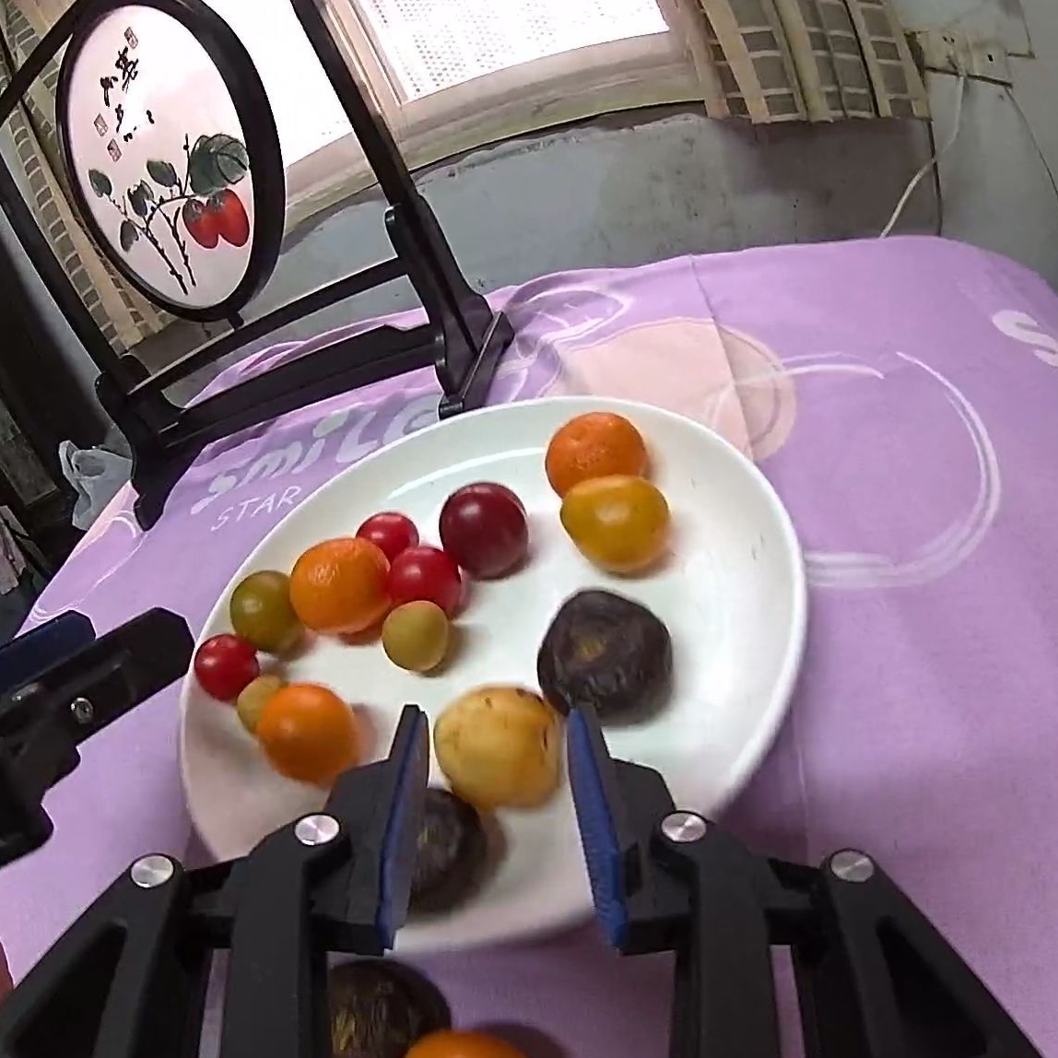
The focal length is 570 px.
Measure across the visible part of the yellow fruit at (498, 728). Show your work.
Physical span: about 3.7 cm
Edge pixels: (498, 684), (498, 809)
Apparent span = 809 - 684 = 125 px
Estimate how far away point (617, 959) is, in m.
0.132
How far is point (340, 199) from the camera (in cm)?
82.0
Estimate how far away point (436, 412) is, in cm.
36.6
